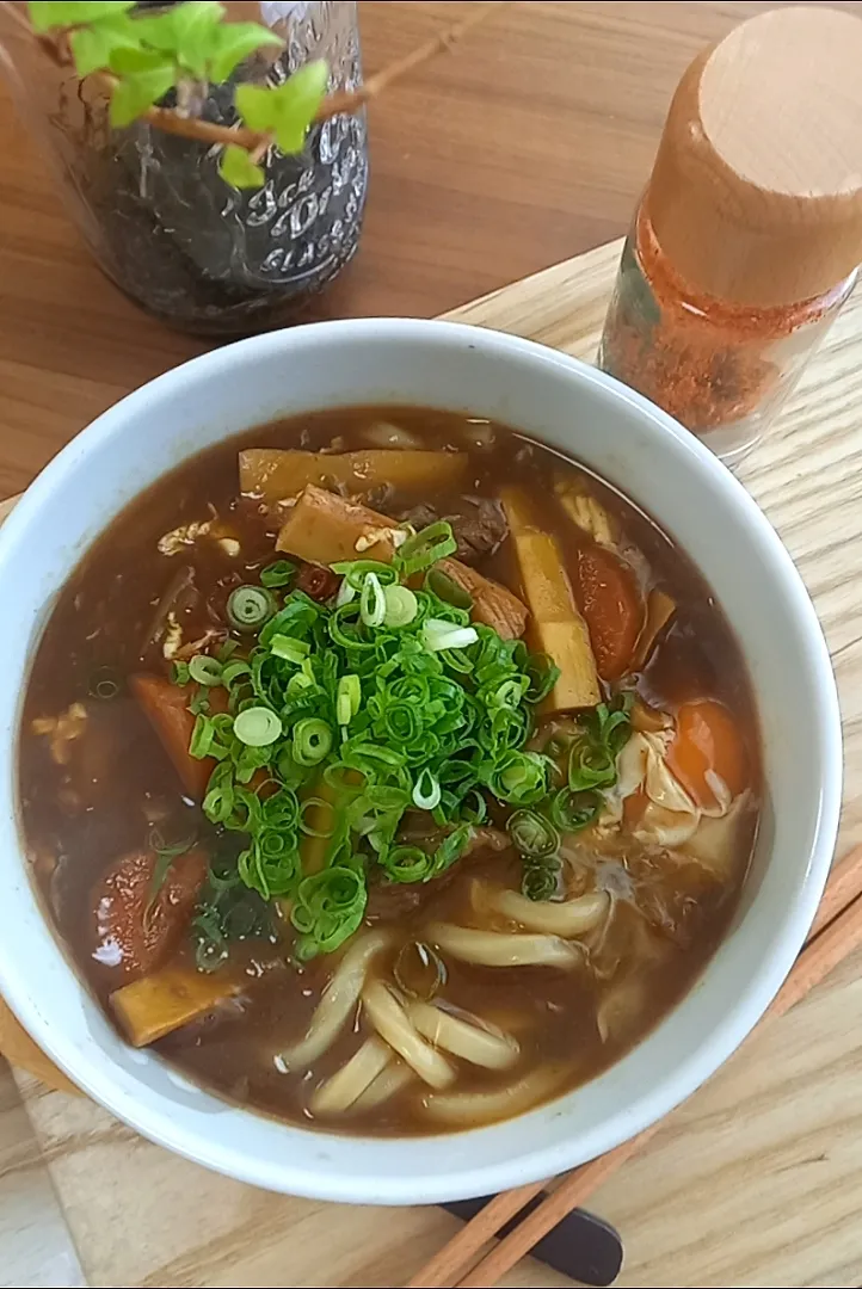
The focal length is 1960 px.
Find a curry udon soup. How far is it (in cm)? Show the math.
Location: (387, 770)
Edges: (31, 688), (747, 857)
Apparent size = √((747 − 31)² + (857 − 688)²) = 736 px
Real size ≈ 15.8 cm
Depth = focal length × real size / apparent size = 1960 × 15.8 / 736 = 42.1 cm
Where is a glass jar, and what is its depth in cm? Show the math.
Location: (706, 345)
Edges: (611, 302), (794, 384)
Apparent size = √((794 − 611)² + (384 − 302)²) = 201 px
Real size ≈ 4.3 cm
Depth = focal length × real size / apparent size = 1960 × 4.3 / 201 = 41.9 cm
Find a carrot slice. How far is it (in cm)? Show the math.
Location: (610, 609)
Edges: (599, 547), (619, 678)
Apparent size = √((619 − 599)² + (678 − 547)²) = 133 px
Real size ≈ 2.9 cm
Depth = focal length × real size / apparent size = 1960 × 2.9 / 133 = 42.7 cm
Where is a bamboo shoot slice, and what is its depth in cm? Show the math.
Location: (345, 470)
Edges: (240, 473), (467, 468)
Apparent size = √((467 − 240)² + (473 − 468)²) = 227 px
Real size ≈ 5.0 cm
Depth = focal length × real size / apparent size = 1960 × 5.0 / 227 = 43.2 cm
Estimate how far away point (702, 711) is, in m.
0.424
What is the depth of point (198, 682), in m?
0.419
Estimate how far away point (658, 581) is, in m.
0.428
